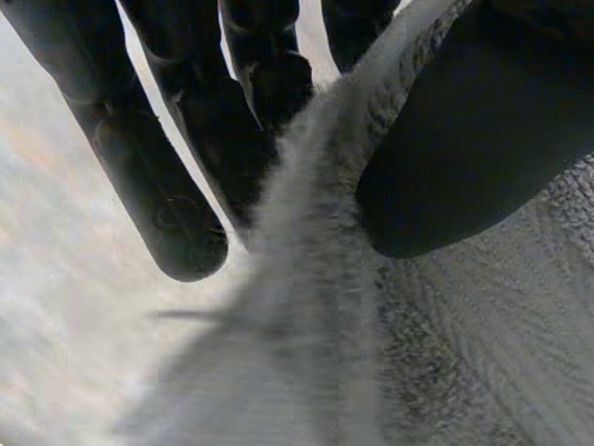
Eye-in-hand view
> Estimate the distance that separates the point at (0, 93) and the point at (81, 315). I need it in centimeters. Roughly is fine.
Around 25 cm.
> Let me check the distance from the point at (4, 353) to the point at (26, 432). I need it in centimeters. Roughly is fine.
About 10 cm, straight-line.
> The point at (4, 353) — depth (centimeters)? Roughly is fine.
Estimated at 64 cm.
